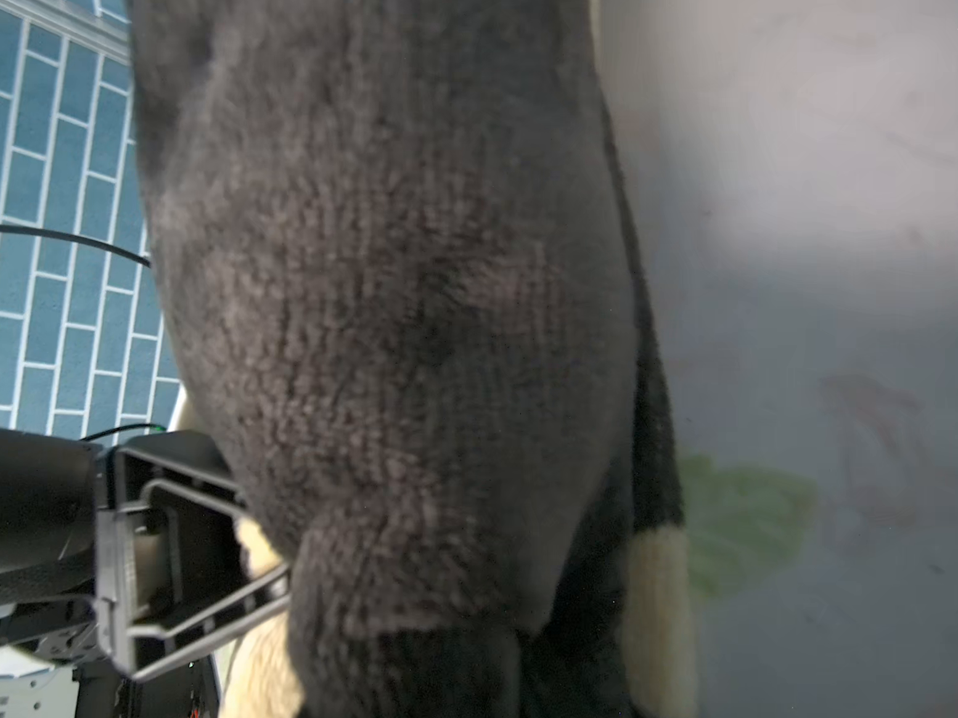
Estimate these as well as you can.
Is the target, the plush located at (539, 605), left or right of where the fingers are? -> right
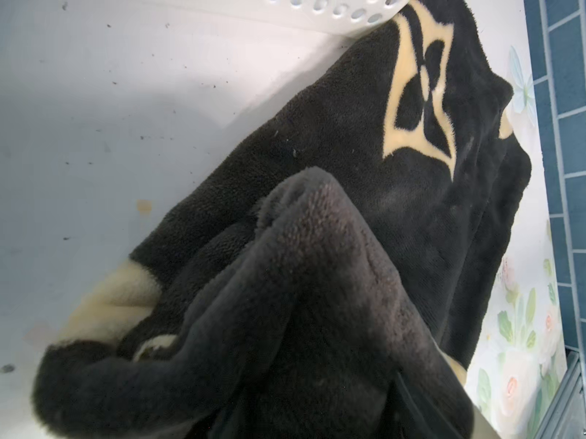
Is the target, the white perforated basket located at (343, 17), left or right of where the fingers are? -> right
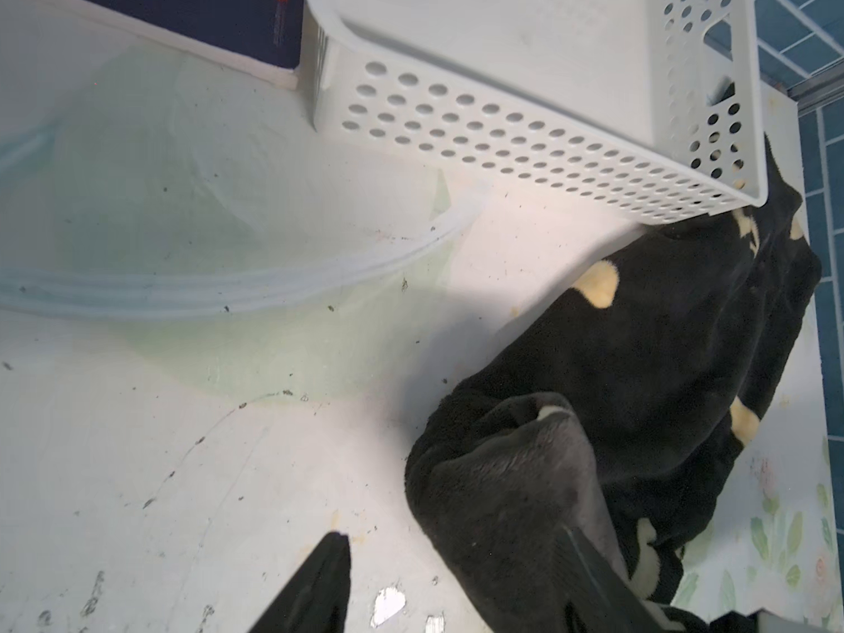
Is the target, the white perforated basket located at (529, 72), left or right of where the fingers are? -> right
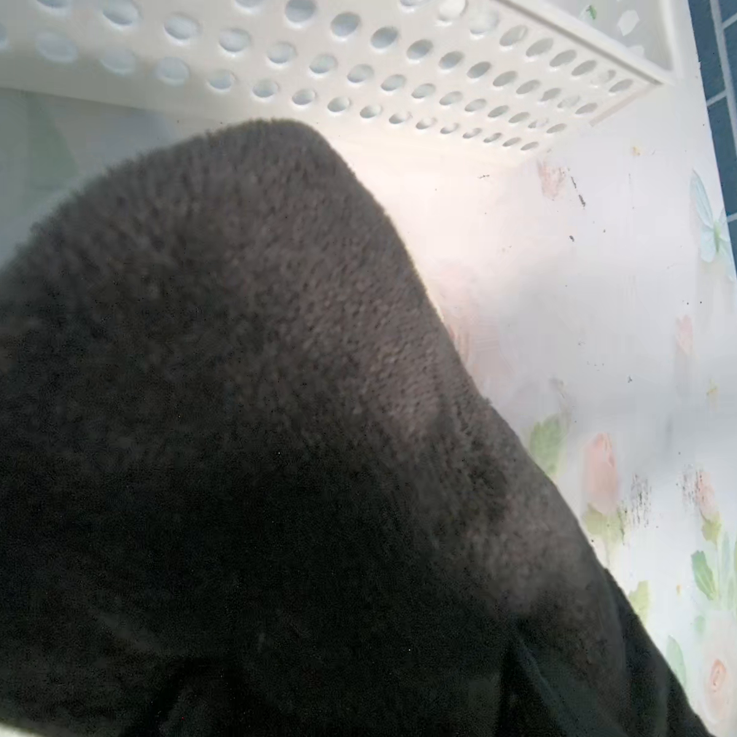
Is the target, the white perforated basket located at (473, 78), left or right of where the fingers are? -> right
